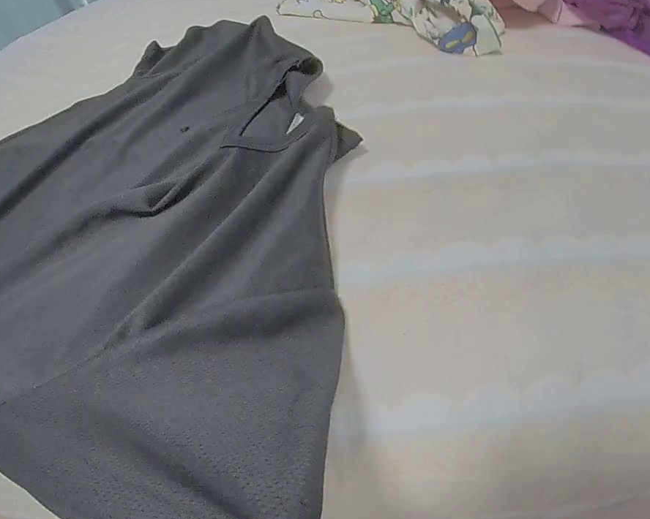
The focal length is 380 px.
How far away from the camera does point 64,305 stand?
0.631 feet

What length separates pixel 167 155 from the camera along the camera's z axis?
0.926 ft

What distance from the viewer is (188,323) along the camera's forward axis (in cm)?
16.2

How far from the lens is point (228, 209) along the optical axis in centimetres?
22.4

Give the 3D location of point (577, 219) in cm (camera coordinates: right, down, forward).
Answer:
(14.7, -2.8, 20.8)

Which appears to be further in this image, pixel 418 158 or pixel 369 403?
pixel 418 158

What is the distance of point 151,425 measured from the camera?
0.432 ft

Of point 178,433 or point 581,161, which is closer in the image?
point 178,433

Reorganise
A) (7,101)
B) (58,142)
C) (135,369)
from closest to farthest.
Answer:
1. (135,369)
2. (58,142)
3. (7,101)

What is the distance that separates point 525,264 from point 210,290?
6.33 inches

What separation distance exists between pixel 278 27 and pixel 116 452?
0.49 metres

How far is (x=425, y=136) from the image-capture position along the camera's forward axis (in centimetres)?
26.8

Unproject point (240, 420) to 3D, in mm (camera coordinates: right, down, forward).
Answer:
(-31, 60, 132)

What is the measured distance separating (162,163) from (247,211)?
0.12 meters

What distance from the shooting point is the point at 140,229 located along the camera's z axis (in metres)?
0.23

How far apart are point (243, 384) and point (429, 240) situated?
0.12 m

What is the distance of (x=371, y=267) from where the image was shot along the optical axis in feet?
0.65

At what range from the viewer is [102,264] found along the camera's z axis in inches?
8.28

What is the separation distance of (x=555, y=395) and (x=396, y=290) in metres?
0.09

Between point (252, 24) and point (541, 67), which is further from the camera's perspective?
point (252, 24)

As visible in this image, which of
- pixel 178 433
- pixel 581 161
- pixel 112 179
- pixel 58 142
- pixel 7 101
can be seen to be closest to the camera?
pixel 178 433

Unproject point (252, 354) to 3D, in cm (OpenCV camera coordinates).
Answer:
(-3.1, 4.0, 15.7)

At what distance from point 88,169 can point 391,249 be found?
0.27 m
